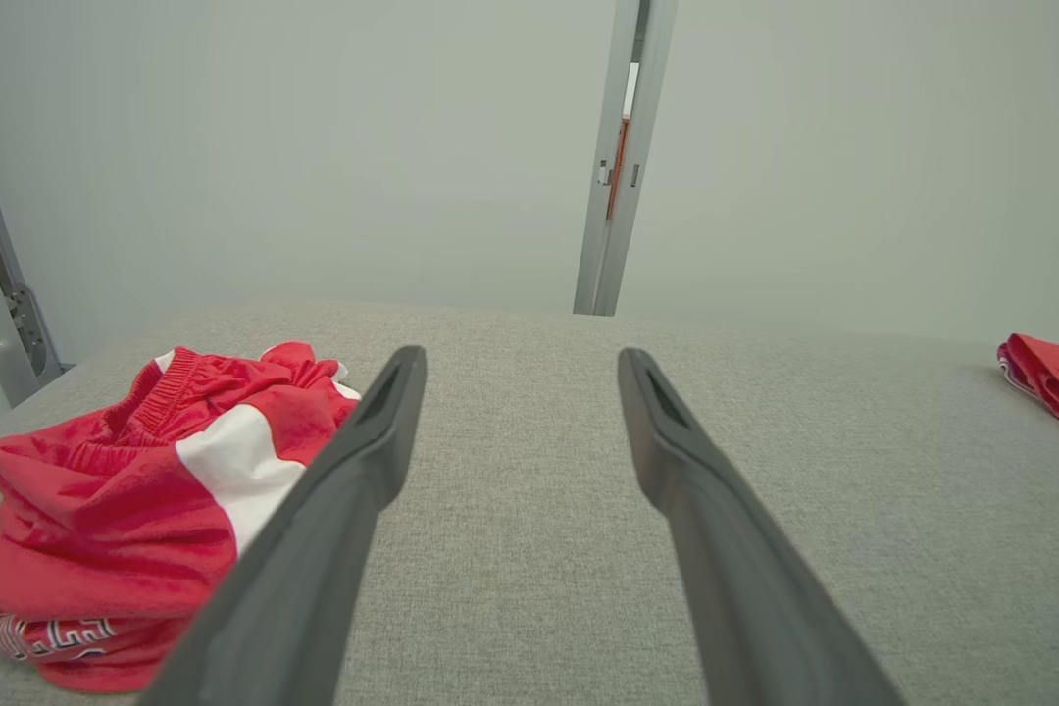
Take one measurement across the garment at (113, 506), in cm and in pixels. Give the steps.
Real size ≈ 18.7 cm
Edge pixels: (4, 652), (225, 357)
Size in pixels = √((225 - 4)² + (652 - 357)²) = 369 px
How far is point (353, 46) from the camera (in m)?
0.674
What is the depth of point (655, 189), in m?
0.767
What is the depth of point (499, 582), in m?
0.235
